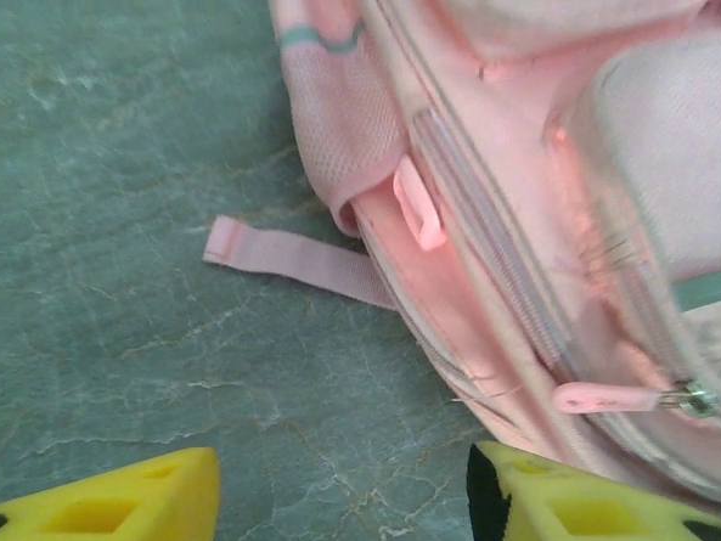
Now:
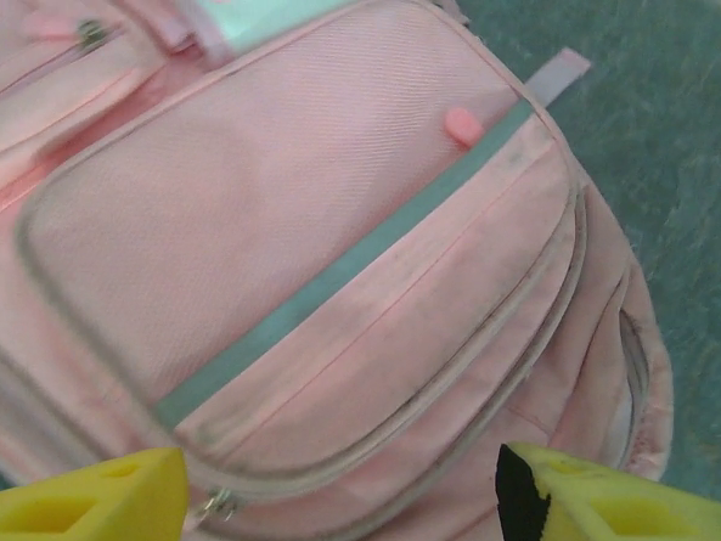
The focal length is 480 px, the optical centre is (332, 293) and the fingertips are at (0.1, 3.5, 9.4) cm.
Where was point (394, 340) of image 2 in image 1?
out of view
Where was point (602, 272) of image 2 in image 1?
out of view
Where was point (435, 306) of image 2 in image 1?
out of view
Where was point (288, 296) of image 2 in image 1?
out of view
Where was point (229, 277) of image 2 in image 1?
out of view
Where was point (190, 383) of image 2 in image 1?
[703, 281]
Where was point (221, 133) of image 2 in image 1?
out of view
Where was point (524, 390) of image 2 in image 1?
out of view
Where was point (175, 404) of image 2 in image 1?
[687, 292]
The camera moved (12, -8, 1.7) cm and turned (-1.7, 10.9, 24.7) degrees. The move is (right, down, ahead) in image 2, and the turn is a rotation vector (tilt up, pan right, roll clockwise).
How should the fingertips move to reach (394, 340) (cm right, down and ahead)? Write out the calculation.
Match in image 1: out of view, so can't triangulate
Depth ≈ 17.5 cm
Right of the camera = (x - centre x) * depth / focal length = (394 - 332) * 17.5 / 480 = 2.3 cm
Down from the camera = (y - centre y) * depth / focal length = (340 - 293) * 17.5 / 480 = 1.7 cm
Offset = (right, down, depth) - fingertips = (2.3, 1.7, 17.5) - (0.1, 3.5, 9.4) = (2.2, -1.8, 8.1) cm
Is that point where the fingertips would close? no
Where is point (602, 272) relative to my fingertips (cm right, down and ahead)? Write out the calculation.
Match in image 1: out of view, so can't triangulate
Depth ≈ 23.3 cm
Right of the camera ≈ 13.3 cm
Down from the camera ≈ -1.0 cm
Offset = (right, down, depth) - fingertips = (13.3, -1.0, 23.3) - (0.1, 3.5, 9.4) = (13.2, -4.5, 13.9) cm
Is that point where the fingertips would close? no
